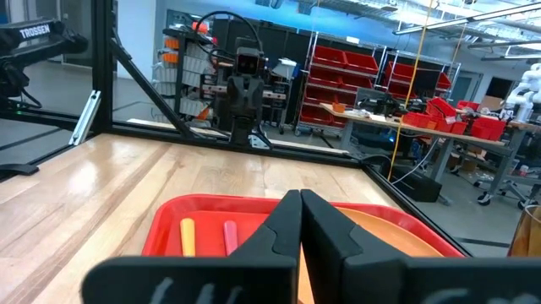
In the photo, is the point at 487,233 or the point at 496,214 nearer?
the point at 487,233

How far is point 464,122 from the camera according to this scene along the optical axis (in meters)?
2.580

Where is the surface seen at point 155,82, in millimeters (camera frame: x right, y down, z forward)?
(-1098, -674, 2567)

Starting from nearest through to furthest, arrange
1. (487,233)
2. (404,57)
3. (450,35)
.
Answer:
(487,233) → (404,57) → (450,35)

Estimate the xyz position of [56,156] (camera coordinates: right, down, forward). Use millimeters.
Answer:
(-416, 6, 523)

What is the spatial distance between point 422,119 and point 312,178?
7.613 feet

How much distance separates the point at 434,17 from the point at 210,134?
5082 mm

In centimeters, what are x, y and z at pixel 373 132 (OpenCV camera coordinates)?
(126.3, -26.9, 339.9)

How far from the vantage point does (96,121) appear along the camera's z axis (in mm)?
670

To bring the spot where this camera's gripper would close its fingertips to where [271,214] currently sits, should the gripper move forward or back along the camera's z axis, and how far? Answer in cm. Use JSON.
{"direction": "back", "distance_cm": 2.8}

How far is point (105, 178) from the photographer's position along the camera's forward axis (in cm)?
47.7

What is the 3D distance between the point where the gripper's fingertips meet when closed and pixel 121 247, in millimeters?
307

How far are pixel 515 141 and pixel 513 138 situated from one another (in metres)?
0.030

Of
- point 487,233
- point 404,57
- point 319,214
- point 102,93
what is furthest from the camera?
point 404,57

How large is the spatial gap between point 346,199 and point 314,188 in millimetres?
70

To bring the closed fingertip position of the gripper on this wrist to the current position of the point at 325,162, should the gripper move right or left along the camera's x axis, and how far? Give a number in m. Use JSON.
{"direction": "right", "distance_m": 0.142}

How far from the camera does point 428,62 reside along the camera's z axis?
14.760ft

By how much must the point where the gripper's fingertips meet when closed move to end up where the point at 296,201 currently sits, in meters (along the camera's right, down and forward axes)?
(-0.002, -0.002, -0.017)

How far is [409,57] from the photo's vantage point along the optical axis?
4.241 m

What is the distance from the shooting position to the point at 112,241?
1.100 ft

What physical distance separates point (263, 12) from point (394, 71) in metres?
2.307

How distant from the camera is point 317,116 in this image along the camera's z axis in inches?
163.85

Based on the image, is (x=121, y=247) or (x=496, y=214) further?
(x=496, y=214)

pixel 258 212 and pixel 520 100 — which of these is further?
pixel 520 100

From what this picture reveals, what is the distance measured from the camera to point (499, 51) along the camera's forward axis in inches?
178.96

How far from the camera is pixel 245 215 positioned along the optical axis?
0.442 meters

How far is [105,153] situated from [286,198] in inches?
23.64
